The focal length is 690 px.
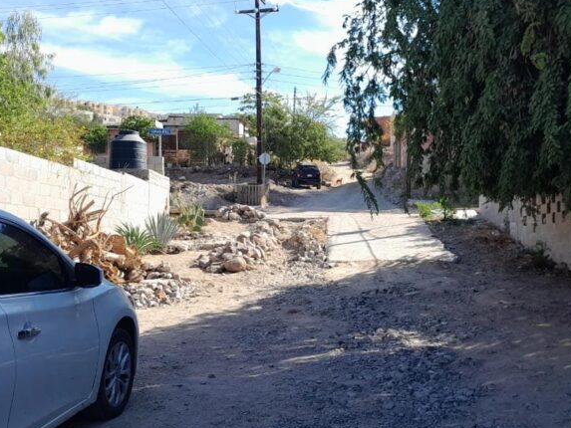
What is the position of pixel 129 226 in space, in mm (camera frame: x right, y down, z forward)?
(-3715, 304, 16899)

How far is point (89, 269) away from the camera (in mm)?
5022

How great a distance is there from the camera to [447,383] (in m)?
6.50

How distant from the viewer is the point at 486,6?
20.6 feet

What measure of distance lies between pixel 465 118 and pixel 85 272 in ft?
13.5

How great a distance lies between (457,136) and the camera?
7437 mm

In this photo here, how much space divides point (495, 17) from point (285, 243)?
1344 centimetres

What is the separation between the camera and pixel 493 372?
6.73 metres

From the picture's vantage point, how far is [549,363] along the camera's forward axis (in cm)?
670

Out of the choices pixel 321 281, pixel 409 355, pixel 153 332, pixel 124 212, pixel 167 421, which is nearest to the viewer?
pixel 167 421

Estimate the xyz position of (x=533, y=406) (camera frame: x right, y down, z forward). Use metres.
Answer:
(2.07, 1.61, 5.56)

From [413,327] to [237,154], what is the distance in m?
38.1

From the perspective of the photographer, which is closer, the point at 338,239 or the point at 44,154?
the point at 44,154

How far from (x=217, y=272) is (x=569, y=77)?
10342 mm

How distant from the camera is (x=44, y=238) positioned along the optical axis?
4951 mm

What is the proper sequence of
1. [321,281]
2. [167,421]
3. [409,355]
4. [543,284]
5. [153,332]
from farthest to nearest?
[321,281], [543,284], [153,332], [409,355], [167,421]

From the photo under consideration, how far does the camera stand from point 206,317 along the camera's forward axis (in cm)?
1064

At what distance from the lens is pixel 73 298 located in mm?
4859

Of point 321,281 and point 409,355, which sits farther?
point 321,281

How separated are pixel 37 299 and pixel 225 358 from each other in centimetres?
370

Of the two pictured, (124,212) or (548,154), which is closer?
(548,154)

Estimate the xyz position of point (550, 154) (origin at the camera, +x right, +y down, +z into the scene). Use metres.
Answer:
(2.28, -0.51, 5.77)

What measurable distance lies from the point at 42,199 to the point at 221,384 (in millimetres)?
7243
